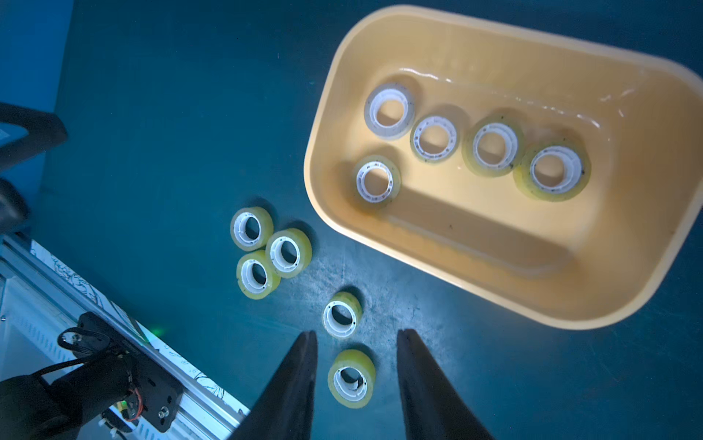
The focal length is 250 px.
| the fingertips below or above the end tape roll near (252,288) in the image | Below. |
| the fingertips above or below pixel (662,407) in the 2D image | Above. |
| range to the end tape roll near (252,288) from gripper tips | 22 centimetres. |
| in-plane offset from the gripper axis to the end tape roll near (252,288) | 11 centimetres to the left, 11 centimetres down. |
